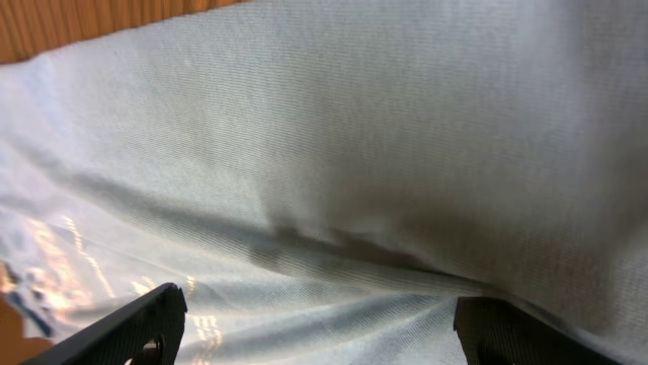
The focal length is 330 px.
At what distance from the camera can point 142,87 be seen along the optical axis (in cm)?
12.5

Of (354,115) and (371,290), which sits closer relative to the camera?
(354,115)

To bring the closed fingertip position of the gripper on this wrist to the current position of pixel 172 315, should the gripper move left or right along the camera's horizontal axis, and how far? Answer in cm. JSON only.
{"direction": "left", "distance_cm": 4.0}

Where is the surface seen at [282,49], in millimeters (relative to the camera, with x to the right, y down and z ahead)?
(-10, -36, 89)

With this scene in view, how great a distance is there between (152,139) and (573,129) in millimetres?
141

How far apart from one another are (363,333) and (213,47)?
0.363 feet

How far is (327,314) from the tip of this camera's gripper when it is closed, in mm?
37

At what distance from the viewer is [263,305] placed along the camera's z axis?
147mm

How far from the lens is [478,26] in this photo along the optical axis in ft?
0.214

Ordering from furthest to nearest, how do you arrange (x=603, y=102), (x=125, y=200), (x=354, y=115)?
(x=125, y=200) → (x=354, y=115) → (x=603, y=102)

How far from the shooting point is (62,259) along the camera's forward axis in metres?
0.281

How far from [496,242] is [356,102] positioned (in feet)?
0.165

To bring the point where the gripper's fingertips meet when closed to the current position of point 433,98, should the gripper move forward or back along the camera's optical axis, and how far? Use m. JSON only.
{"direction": "back", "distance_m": 0.019}

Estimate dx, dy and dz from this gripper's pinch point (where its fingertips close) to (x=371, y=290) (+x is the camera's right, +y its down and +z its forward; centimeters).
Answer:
(1.7, 0.1, 1.3)

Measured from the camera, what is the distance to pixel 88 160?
17.5cm

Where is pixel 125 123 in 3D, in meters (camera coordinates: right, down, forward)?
(-0.085, -0.025, 0.142)

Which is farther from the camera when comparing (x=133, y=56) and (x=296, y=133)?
(x=133, y=56)

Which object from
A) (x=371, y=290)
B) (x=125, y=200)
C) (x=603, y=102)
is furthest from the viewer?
(x=125, y=200)

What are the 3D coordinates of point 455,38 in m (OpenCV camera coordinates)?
(0.028, -0.030, 0.068)

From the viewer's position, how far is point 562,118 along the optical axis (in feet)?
0.213

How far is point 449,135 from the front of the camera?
0.077 metres

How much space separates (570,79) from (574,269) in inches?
1.74

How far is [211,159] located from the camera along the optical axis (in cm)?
12.4

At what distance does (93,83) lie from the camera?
0.140m

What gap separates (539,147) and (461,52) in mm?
26
